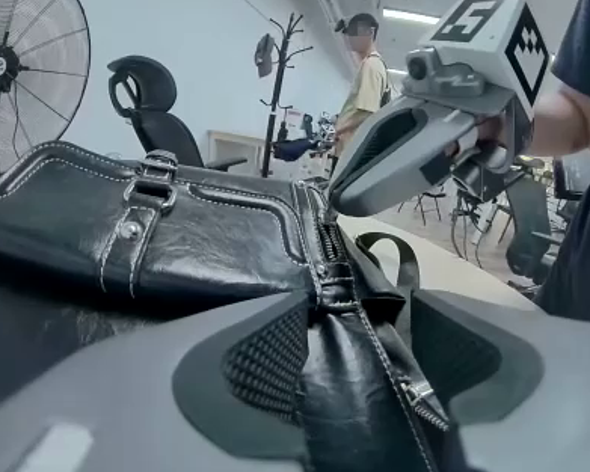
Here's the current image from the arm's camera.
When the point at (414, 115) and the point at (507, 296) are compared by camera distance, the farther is the point at (507, 296).
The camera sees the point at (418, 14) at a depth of 197 cm.
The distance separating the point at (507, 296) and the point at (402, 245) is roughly 19 cm.
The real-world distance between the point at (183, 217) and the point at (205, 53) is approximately 224 cm.
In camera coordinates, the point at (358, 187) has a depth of 13 cm.
